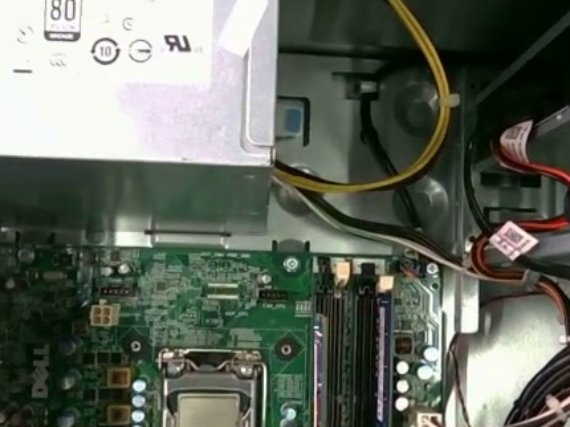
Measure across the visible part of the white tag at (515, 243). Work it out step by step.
Physical size ≈ 1.3 cm
Edge pixels: (500, 230), (525, 251)
Size in pixels = √((525 − 500)² + (251 − 230)²) = 33 px
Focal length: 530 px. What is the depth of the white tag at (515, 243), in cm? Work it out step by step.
Distance = focal length × physical size ÷ size in pixels = 530 × 1.3 ÷ 33 = 20.9 cm
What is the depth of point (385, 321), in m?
0.251
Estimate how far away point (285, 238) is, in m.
0.278
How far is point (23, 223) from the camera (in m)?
0.253
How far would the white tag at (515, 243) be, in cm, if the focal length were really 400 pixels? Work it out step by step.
Distance = focal length × physical size ÷ size in pixels = 400 × 1.3 ÷ 33 = 15.8 cm
